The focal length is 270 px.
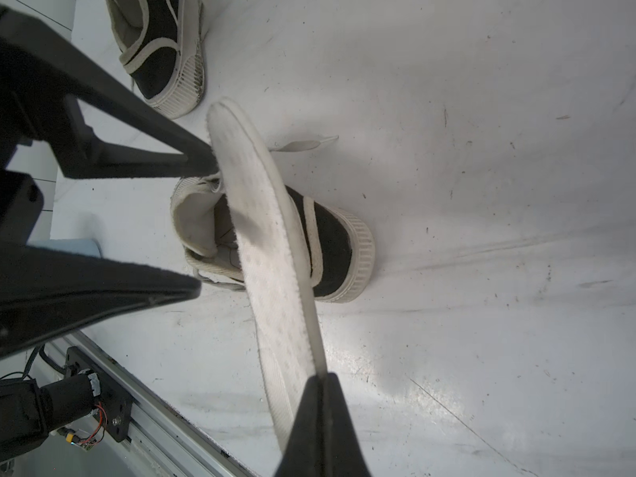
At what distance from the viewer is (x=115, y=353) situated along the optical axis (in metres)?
0.43

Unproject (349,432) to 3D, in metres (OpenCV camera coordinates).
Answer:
(0.008, 0.046, 0.068)

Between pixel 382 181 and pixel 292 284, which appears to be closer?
pixel 292 284

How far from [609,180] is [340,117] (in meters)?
0.20

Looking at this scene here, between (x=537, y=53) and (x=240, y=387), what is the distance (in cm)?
39.1

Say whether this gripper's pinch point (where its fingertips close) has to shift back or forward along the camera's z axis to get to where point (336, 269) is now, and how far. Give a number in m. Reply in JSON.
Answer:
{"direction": "forward", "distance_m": 0.099}

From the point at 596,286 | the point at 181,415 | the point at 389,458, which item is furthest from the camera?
the point at 181,415

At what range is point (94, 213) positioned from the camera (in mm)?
473

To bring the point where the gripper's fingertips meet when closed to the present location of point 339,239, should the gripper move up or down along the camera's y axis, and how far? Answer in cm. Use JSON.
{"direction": "up", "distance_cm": 5.0}

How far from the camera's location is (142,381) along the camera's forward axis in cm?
39.1

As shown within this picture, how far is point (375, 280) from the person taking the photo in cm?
23.6

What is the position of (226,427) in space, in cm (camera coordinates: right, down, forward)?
(-10.7, 20.5, 31.3)

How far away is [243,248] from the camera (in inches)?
5.46

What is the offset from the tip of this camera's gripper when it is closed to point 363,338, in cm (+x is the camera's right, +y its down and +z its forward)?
(3.8, 3.3, 14.4)

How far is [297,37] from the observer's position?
0.930ft

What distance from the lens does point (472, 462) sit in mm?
197

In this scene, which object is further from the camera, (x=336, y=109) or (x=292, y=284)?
(x=336, y=109)

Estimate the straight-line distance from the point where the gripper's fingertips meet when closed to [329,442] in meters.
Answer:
0.03

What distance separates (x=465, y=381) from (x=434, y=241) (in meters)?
0.10

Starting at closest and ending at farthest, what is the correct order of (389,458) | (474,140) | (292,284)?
(292,284) < (474,140) < (389,458)

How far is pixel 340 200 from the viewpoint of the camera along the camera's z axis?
0.25 m

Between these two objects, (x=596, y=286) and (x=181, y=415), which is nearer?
(x=596, y=286)

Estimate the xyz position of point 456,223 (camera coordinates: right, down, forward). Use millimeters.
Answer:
(108, -11, 207)

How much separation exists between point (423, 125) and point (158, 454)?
0.50m

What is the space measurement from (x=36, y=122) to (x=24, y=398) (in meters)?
0.45

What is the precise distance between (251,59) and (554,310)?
36.4 cm

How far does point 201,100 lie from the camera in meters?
0.35
